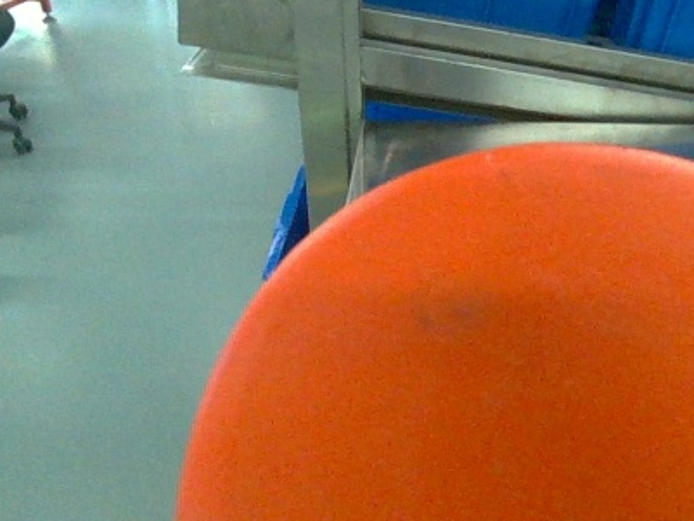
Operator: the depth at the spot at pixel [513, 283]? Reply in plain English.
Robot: 68 mm.
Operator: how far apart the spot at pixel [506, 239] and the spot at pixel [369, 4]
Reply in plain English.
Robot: That's roughly 726 mm.
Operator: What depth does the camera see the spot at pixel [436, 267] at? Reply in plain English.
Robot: 71 mm.
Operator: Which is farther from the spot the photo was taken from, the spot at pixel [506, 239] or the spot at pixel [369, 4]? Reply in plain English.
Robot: The spot at pixel [369, 4], I'd say.
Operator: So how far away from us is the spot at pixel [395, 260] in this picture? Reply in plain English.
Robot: Around 73 mm.
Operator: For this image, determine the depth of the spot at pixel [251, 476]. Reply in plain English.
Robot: Roughly 66 mm.
